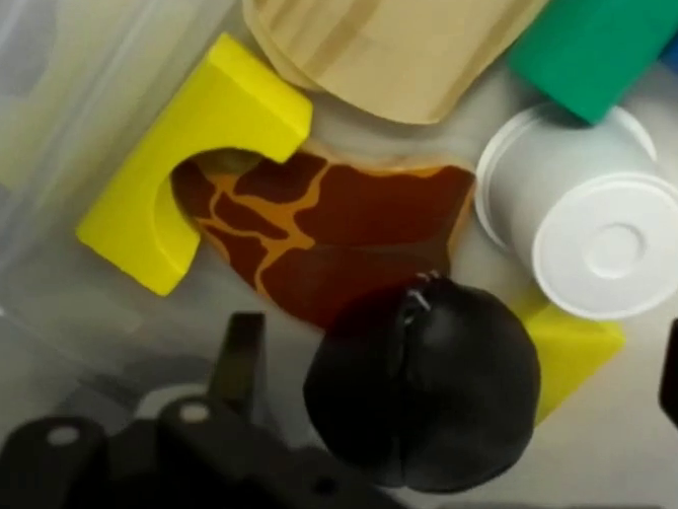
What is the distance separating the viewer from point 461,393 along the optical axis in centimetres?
18.6

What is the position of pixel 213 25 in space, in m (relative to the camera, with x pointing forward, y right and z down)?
(0.195, -0.033, -0.061)

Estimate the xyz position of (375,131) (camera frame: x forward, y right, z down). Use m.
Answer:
(0.207, 0.010, -0.034)

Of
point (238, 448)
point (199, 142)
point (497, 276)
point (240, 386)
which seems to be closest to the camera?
point (238, 448)

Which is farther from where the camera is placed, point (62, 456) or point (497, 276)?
point (497, 276)

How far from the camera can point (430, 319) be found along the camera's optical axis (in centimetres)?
18.8

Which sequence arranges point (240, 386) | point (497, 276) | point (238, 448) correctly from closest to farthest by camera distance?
point (238, 448)
point (240, 386)
point (497, 276)

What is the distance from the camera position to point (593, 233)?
176mm

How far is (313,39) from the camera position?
18.6 cm

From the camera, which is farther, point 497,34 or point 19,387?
point 19,387

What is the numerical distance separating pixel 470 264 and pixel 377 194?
4.5cm

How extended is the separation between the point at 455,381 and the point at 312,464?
3.86 inches

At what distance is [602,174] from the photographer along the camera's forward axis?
171 millimetres

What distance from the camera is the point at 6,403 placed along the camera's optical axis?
261mm

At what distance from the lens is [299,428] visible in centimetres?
26.3

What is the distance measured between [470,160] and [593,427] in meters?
0.120

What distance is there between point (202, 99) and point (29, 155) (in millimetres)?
70

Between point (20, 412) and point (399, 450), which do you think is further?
point (20, 412)

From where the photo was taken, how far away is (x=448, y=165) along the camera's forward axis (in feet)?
0.665

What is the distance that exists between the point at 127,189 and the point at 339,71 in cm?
6.1

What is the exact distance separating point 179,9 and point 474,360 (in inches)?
4.69

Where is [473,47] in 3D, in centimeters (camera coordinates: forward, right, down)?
(18.9, 3.4, -5.2)

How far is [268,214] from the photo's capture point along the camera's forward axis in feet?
0.657
